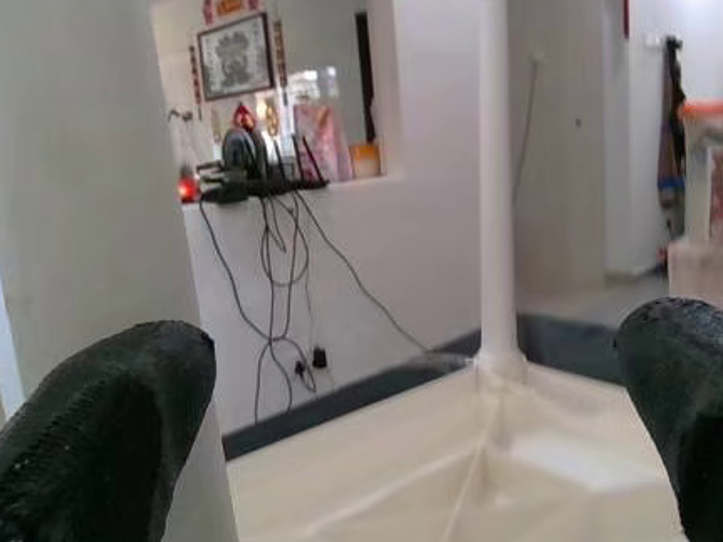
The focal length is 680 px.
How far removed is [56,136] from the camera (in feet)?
0.322

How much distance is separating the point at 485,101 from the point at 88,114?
52.8cm

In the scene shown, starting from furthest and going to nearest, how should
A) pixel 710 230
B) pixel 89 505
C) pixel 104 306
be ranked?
pixel 710 230
pixel 104 306
pixel 89 505

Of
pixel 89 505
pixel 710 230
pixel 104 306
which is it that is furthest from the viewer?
pixel 710 230

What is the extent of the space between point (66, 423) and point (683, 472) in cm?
7.0

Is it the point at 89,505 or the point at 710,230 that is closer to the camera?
the point at 89,505

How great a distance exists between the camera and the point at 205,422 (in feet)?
0.355

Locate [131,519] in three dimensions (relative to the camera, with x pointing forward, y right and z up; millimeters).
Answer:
(75, -25, -27)

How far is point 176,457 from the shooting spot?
0.282 ft

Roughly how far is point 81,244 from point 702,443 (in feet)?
0.286

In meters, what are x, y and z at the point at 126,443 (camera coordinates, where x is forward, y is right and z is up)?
(0.075, -0.026, -0.019)

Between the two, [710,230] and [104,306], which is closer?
[104,306]

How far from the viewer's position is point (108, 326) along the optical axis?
0.329ft

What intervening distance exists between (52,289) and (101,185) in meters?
0.017

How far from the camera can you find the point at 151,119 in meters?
0.107

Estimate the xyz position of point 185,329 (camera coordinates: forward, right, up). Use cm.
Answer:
(9.6, -2.5, -0.8)

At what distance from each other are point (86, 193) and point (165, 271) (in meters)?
0.016

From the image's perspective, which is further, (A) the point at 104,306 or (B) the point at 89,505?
(A) the point at 104,306

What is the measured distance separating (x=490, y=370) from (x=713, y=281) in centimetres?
84.2

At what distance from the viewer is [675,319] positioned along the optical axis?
8.9cm

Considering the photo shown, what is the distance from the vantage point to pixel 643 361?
93mm

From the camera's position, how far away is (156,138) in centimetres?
10.8

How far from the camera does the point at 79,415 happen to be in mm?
71
